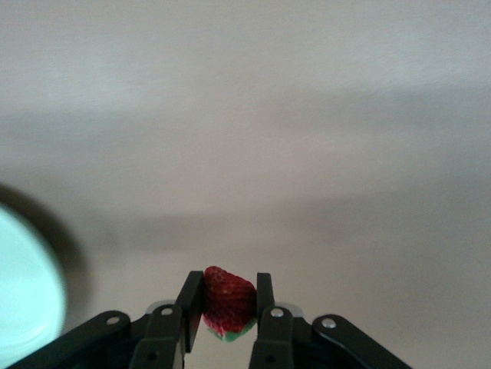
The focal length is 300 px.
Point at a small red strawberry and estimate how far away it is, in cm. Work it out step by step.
Location: (229, 313)
Edge pixels: (229, 340), (230, 274)
Size in pixels = sqrt((230 - 229)^2 + (340 - 274)^2) = 66 px
Actual size ≈ 3.2 cm
Distance = focal length * actual size / size in pixels = 300 * 3.2 / 66 = 14.5 cm
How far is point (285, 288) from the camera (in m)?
0.290
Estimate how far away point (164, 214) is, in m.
0.269
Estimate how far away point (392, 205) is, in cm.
26.5
